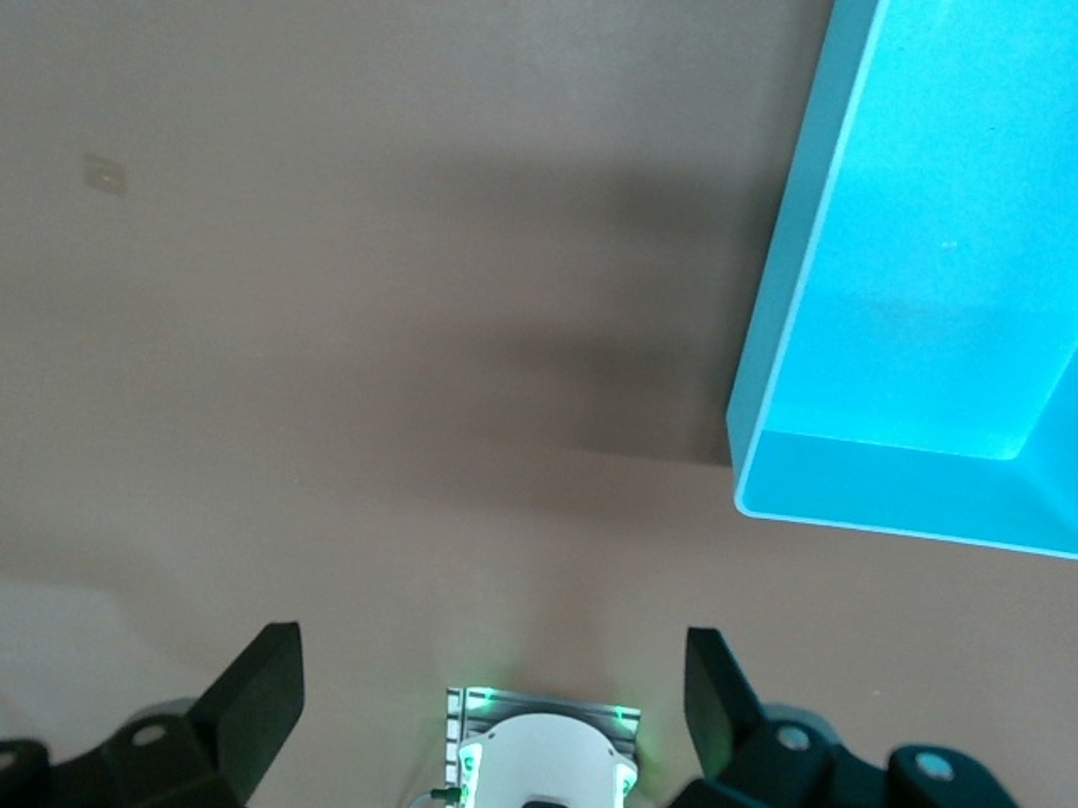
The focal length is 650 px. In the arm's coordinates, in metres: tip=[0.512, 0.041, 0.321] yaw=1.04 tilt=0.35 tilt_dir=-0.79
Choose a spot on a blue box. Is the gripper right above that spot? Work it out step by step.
Blue box: pixel (903, 403)
Where the gripper would land: (564, 287)
Offset right in the picture ≈ 0.247 m
Offset up in the picture ≈ -0.083 m
Picture right, in the arm's axes = (cos(yaw), sin(yaw)) = (cos(1.04), sin(1.04)) = (0.506, 0.862)
Picture up, in the arm's axes = (-sin(yaw), cos(yaw)) = (-0.862, 0.506)
Move = offset right × picture right + offset up × picture up = 0.247 × (0.506, 0.862) + (-0.083) × (-0.862, 0.506) = (0.197, 0.171) m
Target = tip + move = (0.512, 0.041) + (0.197, 0.171) = (0.709, 0.212) m
Distance to move = √(0.197² + 0.171²) = 0.261 m
Lined up (within 0.02 m)? 0.261 ≥ 0.02, so no
